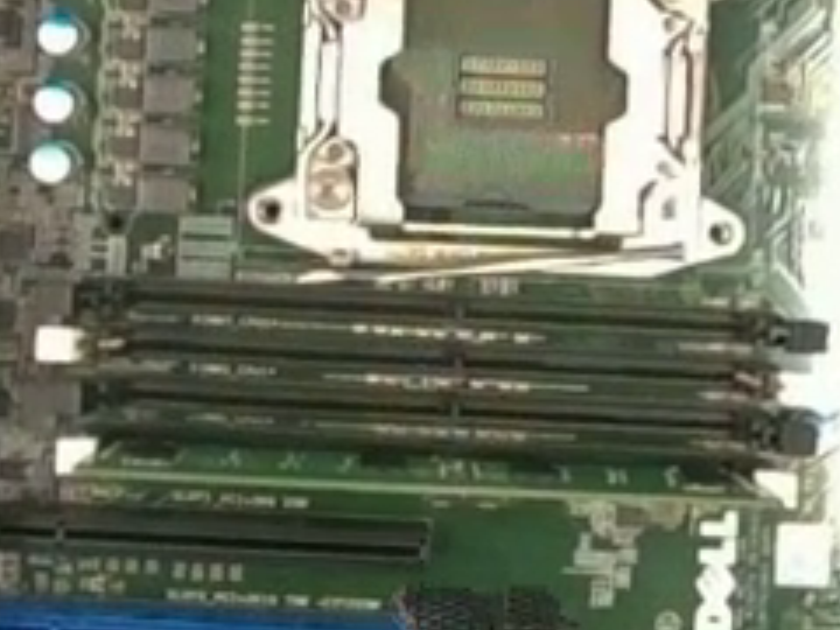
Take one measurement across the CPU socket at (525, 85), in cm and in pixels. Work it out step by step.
Real span ≈ 8.3 cm
Opposite edges: (301, 81), (700, 89)
Span in the image = √((700 − 301)² + (89 − 81)²) = 399 px
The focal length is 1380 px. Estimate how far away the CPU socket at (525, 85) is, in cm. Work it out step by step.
Distance = focal length × real span / span in the image = 1380 × 8.3 / 399 = 28.7 cm
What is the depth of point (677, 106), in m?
0.287
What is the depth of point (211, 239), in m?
0.290
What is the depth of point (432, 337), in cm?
28.8
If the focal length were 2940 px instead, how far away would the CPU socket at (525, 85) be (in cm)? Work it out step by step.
Distance = focal length × real span / span in the image = 2940 × 8.3 / 399 = 61.2 cm
